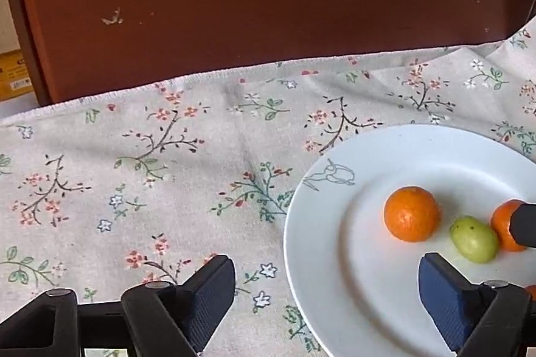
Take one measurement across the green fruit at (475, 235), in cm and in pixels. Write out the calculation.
Real span ≈ 2.3 cm
Opposite edges: (464, 258), (483, 221)
Span in the image = √((483 − 464)² + (258 − 221)²) = 42 px
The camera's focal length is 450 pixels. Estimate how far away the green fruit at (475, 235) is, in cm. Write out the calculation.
Depth = focal length × real span ÷ span in the image = 450 × 2.3 ÷ 42 = 24.6 cm
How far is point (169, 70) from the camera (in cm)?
32.0
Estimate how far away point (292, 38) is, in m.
0.34
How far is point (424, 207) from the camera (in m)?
0.25
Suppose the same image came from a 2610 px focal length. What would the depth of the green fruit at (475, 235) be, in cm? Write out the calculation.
Depth = focal length × real span ÷ span in the image = 2610 × 2.3 ÷ 42 = 142.9 cm
